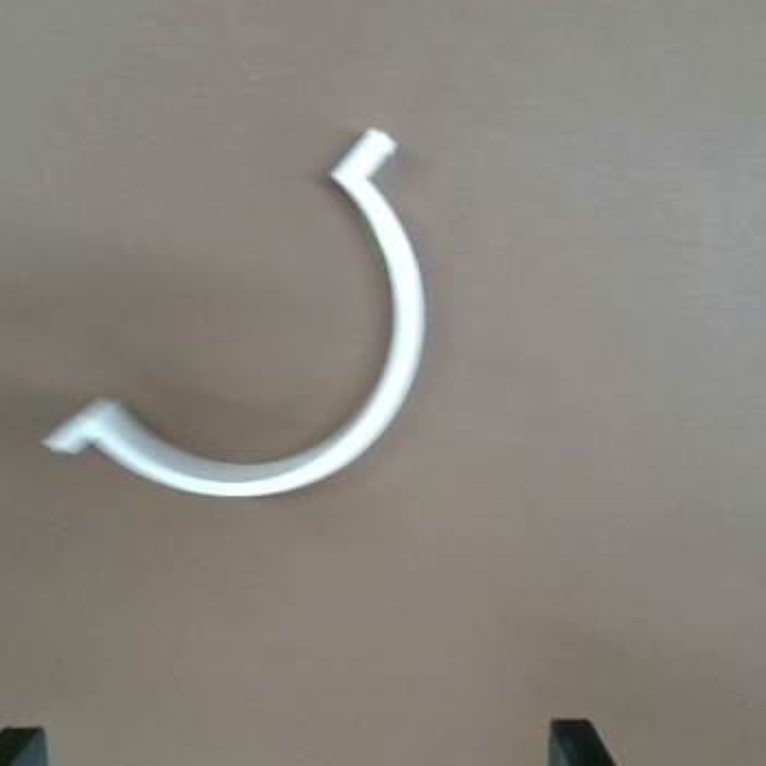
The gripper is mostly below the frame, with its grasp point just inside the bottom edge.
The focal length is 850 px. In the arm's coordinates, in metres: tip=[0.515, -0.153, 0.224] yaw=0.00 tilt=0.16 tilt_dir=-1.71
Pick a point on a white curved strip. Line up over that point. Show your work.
White curved strip: pixel (102, 424)
Where the gripper would land: (343, 442)
Gap right in the image ≈ -0.107 m
Gap up in the image ≈ 0.009 m
Image right, in the arm's axes = (cos(yaw), sin(yaw)) = (cos(0.00), sin(0.00)) = (1.000, 0.000)
Image up, in the arm's axes = (-sin(yaw), cos(yaw)) = (0.000, 1.000)
Move = gap right · image right + gap up · image up = -0.107 · (1.000, 0.000) + 0.009 · (0.000, 1.000) = (-0.107, 0.009) m
New position = tip + move = (0.515, -0.153) + (-0.107, 0.009) = (0.408, -0.144) m
Distance to move = √((-0.107)² + 0.009²) = 0.107 m
Lined up to begin with (within 0.02 m)? 0.107 ≥ 0.02, so no
